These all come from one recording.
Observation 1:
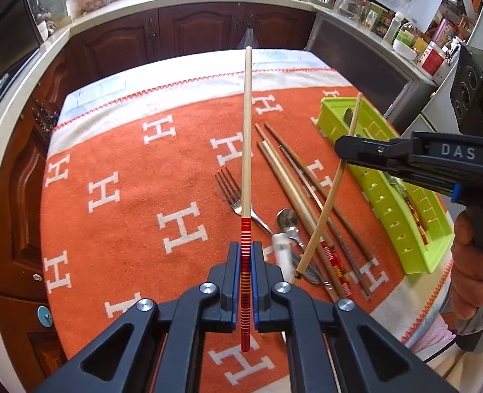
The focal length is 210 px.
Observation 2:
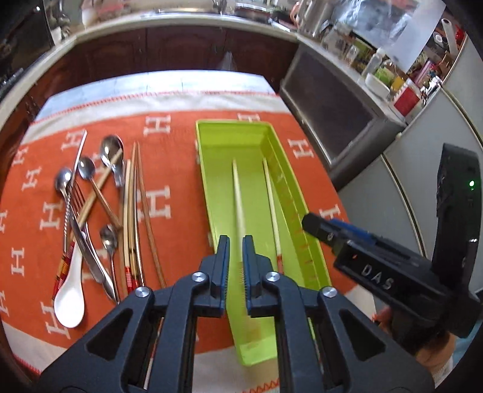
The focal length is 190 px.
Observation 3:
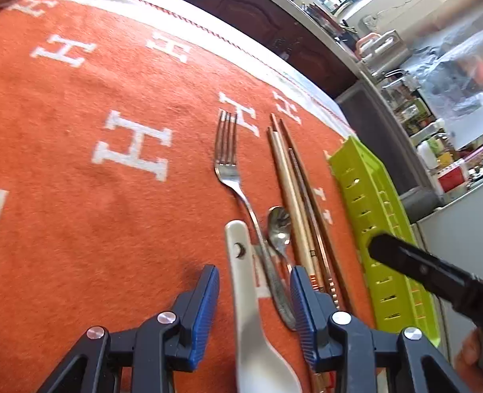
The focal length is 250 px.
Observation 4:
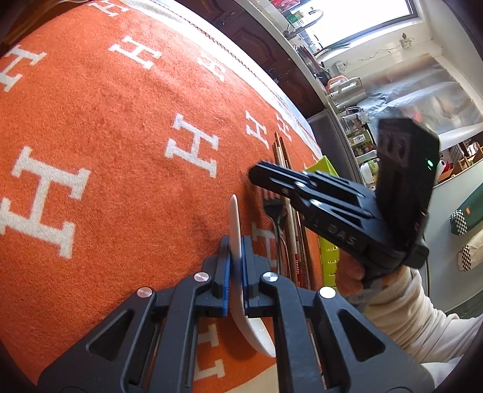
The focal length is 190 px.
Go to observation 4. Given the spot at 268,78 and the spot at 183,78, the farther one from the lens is the spot at 268,78.
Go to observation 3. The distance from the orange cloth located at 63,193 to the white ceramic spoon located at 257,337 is 12.0 cm.
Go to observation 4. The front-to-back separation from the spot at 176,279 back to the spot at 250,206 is 7.3 cm.
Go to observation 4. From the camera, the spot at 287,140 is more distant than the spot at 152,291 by 23.9 cm.
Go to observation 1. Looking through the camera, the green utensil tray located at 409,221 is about 18.8 cm away.
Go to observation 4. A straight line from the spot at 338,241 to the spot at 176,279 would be 9.8 cm long.
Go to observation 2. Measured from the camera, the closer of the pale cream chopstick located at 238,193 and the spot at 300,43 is the pale cream chopstick located at 238,193.
